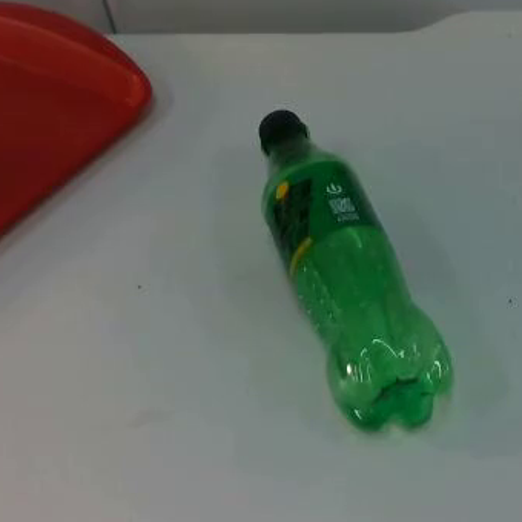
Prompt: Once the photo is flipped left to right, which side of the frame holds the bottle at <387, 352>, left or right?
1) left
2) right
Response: 1) left

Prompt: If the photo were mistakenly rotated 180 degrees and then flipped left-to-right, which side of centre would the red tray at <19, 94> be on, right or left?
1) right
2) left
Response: 2) left

